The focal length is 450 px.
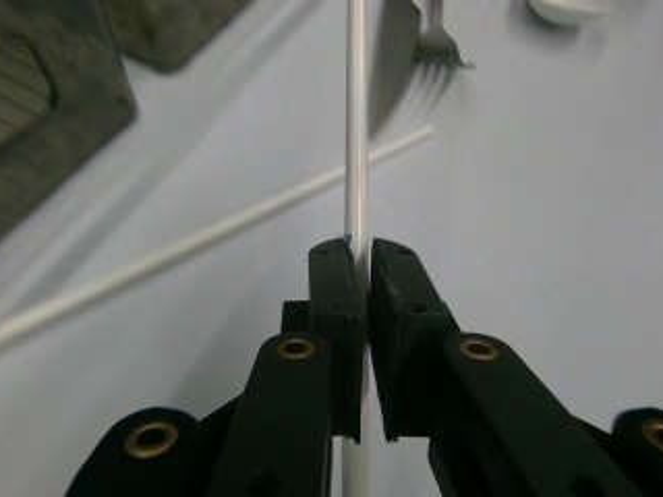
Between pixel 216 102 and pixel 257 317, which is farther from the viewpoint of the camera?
pixel 216 102

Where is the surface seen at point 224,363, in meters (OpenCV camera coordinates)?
(-0.037, 0.040, 0.155)

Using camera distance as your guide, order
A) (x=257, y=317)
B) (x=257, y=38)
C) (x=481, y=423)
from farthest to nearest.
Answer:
1. (x=257, y=38)
2. (x=257, y=317)
3. (x=481, y=423)

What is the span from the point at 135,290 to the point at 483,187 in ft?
0.49

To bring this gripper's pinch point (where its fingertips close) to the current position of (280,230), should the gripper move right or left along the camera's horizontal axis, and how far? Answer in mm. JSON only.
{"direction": "left", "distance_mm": 27}

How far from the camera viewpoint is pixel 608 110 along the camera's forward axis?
9.09 inches

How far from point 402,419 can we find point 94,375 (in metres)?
0.12

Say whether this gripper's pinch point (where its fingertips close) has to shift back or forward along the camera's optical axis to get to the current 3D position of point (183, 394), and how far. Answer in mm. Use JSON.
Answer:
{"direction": "forward", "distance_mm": 35}

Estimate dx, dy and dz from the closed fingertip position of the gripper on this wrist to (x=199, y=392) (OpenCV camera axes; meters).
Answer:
(-0.051, 0.041, 0.036)

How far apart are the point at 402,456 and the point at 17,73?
0.765 ft

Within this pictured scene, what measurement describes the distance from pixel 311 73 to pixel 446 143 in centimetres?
7.6

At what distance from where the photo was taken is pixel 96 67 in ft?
0.55

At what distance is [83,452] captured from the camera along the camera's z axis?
5.41 inches

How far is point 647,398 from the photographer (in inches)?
6.41

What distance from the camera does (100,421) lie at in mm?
142

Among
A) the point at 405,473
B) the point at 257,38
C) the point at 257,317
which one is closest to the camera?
the point at 405,473

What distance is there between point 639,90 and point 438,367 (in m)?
0.24

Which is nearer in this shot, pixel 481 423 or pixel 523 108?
pixel 481 423

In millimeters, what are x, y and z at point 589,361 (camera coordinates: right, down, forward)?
(95, 42, 168)

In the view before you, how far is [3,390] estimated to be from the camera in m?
0.14

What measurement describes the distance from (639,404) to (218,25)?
24.6 centimetres

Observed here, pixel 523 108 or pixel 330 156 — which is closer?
pixel 330 156

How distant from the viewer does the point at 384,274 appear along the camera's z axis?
9.0 centimetres

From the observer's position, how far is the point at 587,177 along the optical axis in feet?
0.69

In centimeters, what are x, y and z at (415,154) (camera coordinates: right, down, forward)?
(3.8, -4.3, 20.7)

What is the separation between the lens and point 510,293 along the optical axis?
17.8 cm

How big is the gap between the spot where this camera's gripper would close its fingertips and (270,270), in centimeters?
6.6
